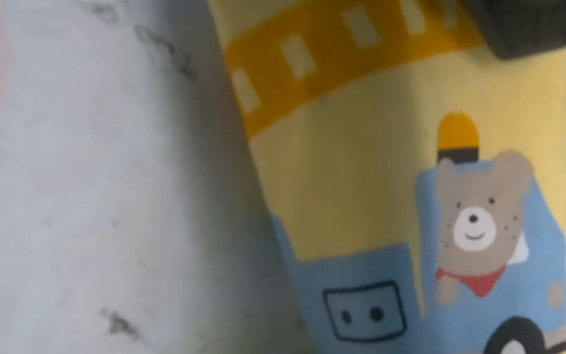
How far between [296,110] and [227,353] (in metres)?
0.043

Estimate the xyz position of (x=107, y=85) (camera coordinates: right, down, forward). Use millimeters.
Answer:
(-26, -13, 79)

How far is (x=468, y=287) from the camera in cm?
7.8

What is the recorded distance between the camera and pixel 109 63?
0.263 ft

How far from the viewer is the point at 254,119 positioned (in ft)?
0.255

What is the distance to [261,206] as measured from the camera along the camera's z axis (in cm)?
8.6

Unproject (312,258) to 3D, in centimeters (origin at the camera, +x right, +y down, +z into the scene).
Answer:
(0.5, 1.3, 7.4)

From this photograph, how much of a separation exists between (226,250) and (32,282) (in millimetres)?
28

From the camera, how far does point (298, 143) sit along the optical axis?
0.246 ft

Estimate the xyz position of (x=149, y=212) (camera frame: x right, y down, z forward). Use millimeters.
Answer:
(-21, 6, 79)

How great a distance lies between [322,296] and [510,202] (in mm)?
43

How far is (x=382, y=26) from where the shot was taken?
7.4 cm

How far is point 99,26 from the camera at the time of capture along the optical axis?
8.0 centimetres

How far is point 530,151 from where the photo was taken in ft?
0.266

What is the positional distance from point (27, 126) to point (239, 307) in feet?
0.133

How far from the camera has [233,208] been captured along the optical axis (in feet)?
0.275
